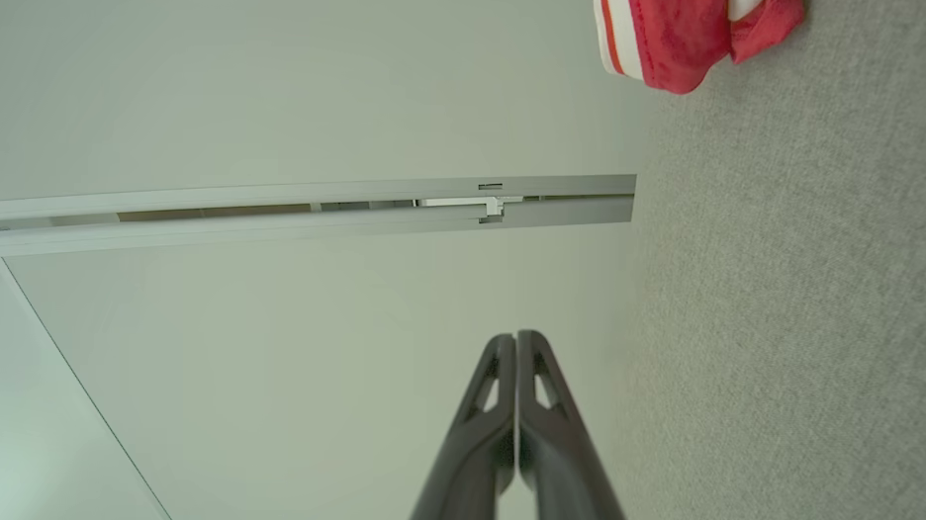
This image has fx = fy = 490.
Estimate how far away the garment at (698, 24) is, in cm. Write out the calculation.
Physical size ≈ 8.2 cm
Endpoints: (596, 24), (799, 24)
Size in pixels = 799 - 596 = 203 px
Depth = focal length * physical size / size in pixels = 490 * 8.2 / 203 = 19.8 cm
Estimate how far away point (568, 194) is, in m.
0.731
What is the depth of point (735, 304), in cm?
24.0
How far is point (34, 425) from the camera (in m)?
0.890
